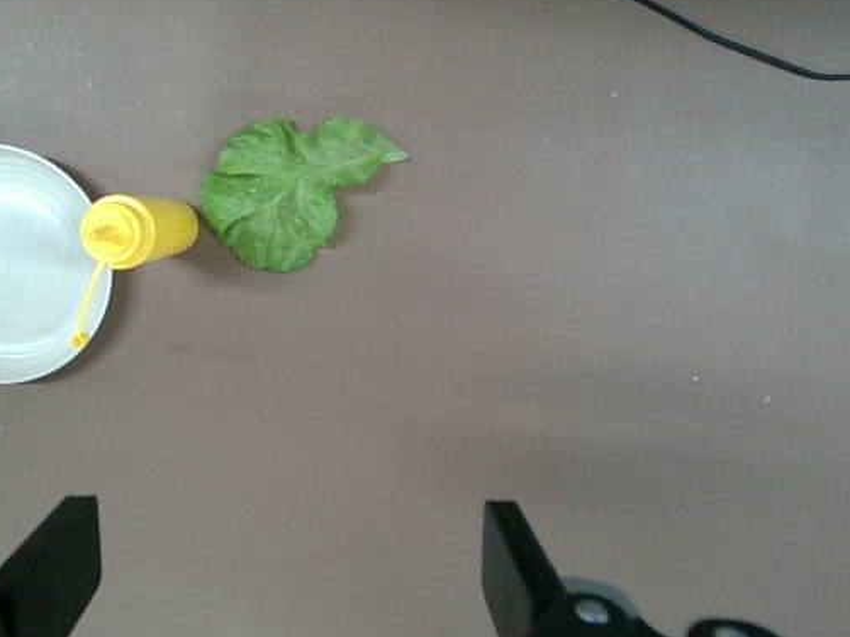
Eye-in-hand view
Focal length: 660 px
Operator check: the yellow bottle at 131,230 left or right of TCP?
Left.

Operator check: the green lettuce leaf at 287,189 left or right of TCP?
Left.

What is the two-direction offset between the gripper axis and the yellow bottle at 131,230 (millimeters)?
Left 116 mm, up 60 mm.

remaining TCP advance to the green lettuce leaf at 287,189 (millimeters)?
385 mm.

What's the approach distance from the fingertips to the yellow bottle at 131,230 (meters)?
0.252 m.

